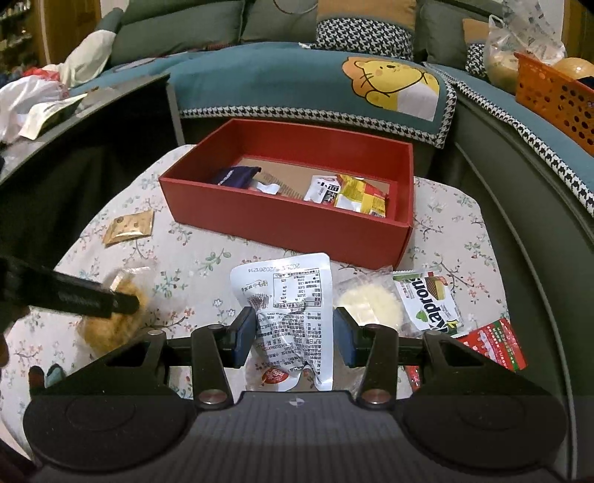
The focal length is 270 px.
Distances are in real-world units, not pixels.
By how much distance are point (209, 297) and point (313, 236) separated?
0.394 ft

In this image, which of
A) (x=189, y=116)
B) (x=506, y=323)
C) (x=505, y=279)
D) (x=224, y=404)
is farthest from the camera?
(x=189, y=116)

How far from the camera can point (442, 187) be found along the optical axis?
15.29 inches

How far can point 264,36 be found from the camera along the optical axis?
2.970ft

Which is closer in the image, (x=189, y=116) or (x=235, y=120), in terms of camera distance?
(x=235, y=120)

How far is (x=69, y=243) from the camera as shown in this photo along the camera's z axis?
432 millimetres

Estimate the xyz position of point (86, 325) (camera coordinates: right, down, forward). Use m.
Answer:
(-0.173, 0.062, 0.176)

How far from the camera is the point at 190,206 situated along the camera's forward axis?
305mm

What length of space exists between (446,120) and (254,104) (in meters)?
0.44

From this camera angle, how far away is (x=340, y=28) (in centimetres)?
69.5

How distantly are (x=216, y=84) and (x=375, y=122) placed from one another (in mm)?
385

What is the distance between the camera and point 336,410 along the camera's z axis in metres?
0.05

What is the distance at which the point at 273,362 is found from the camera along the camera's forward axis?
0.14m

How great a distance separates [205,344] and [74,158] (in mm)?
590

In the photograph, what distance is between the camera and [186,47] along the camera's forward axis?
94.9 centimetres

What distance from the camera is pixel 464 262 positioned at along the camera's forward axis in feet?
0.93

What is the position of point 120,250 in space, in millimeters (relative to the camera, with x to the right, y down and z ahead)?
(-227, 1, 308)

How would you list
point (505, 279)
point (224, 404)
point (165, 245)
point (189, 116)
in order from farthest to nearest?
point (189, 116)
point (505, 279)
point (165, 245)
point (224, 404)

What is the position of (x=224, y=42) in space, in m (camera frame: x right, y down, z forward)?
(-0.317, -0.928, 0.955)

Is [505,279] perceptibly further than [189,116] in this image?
No

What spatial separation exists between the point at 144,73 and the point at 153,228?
0.64m

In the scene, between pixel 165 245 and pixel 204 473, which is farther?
pixel 165 245

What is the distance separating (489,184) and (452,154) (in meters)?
0.21
